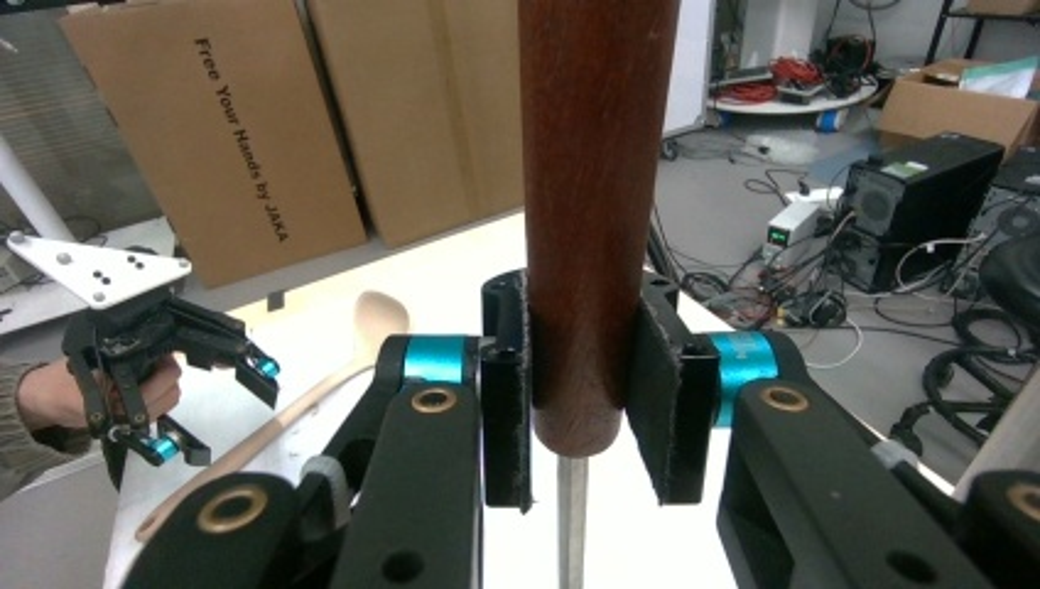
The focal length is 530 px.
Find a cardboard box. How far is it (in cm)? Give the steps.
Pixel: (199, 65)
Opposite edges: (134, 154), (319, 95)
Apparent size = √((319 − 134)² + (154 − 95)²) = 194 px
Real size ≈ 60.2 cm
Depth = focal length × real size ÷ apparent size = 530 × 60.2 ÷ 194 = 164.5 cm
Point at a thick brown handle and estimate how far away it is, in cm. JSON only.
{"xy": [597, 42], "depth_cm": 6.6}
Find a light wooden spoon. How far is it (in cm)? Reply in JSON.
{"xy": [381, 312], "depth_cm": 57.2}
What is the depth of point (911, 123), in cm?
228.4
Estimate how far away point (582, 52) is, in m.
0.07
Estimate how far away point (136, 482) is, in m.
0.47
